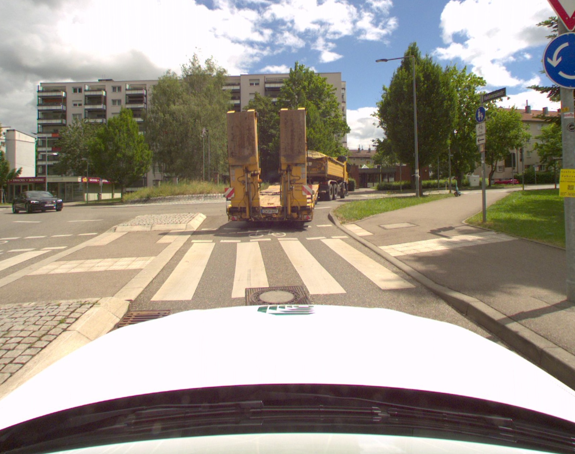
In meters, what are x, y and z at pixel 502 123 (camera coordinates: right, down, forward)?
(27.37, -13.01, 43.11)

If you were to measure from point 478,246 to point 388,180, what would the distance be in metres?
52.8

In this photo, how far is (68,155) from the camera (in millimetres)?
57552

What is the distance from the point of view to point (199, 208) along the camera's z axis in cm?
1785

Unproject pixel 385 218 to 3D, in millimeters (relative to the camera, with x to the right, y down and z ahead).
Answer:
(3090, -306, 11031)

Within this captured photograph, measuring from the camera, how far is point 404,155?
73.3ft

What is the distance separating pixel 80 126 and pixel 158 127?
34.0 metres

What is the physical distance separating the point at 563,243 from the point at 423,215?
192 inches

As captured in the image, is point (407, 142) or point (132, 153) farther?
point (132, 153)

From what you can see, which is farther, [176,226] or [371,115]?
[371,115]

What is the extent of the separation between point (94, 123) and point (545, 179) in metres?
80.7

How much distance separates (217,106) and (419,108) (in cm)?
3162

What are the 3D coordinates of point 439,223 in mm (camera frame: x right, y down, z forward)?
(3991, -119, 9244)

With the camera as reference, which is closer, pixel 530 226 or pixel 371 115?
pixel 530 226

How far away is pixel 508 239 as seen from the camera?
7.06m

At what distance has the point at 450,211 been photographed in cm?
1229

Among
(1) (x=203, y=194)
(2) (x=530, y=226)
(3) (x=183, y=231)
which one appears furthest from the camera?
(1) (x=203, y=194)

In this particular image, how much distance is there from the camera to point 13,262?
669 centimetres

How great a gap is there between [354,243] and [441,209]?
21.3 ft

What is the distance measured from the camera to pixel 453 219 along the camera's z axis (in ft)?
32.2

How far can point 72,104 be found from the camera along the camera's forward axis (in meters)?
67.4

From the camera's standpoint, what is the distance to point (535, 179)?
59474 millimetres

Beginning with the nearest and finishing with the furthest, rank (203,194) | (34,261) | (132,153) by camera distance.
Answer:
(34,261) → (203,194) → (132,153)
